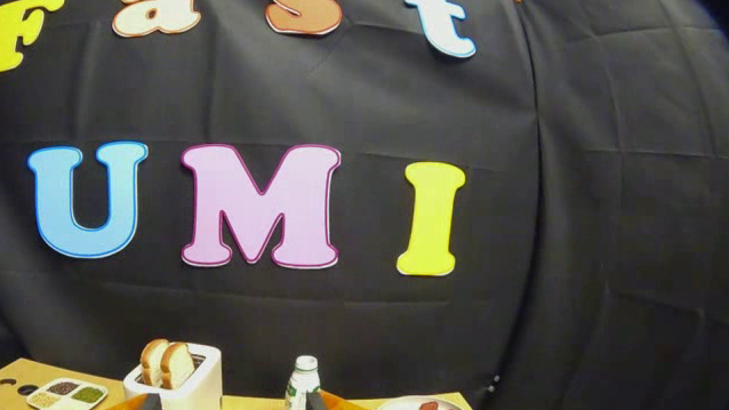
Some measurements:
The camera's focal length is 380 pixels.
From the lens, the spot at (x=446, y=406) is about 68.1cm away.
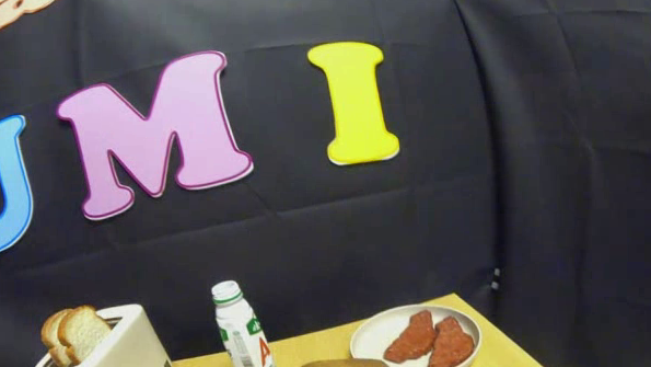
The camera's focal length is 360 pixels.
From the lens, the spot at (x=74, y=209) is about 57.8cm away.
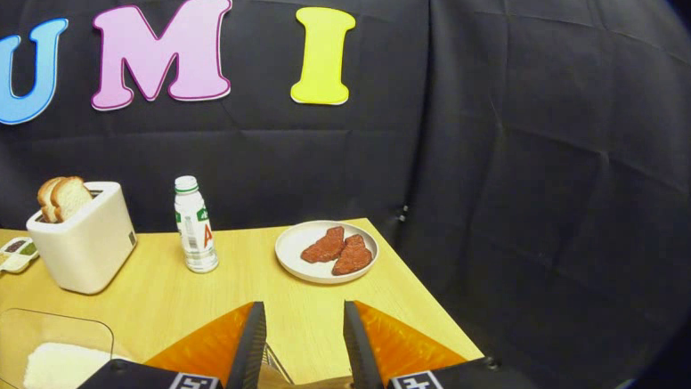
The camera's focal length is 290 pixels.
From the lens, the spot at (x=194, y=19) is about 48.5cm away.
